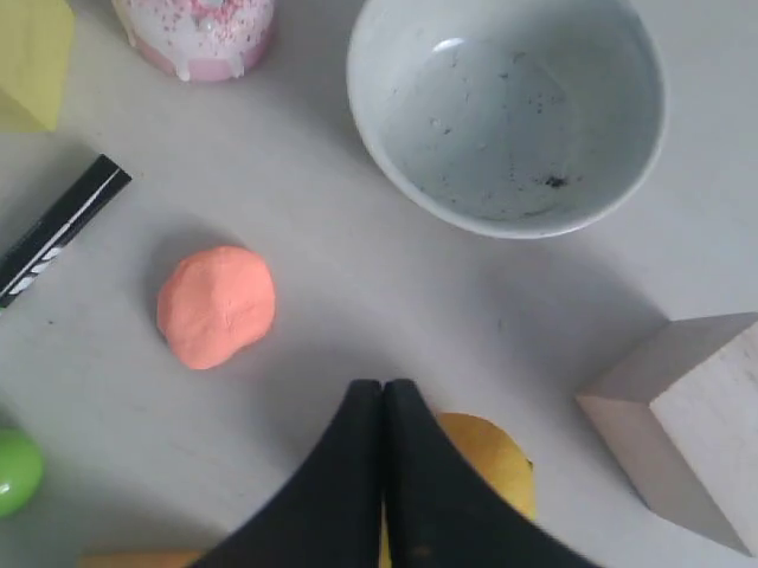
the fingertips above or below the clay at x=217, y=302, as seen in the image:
Below.
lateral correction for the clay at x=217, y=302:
Left.
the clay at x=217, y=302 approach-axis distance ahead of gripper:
4.6 inches.
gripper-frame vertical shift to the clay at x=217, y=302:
Down 1.0 inches.
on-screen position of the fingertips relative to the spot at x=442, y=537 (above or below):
Above.
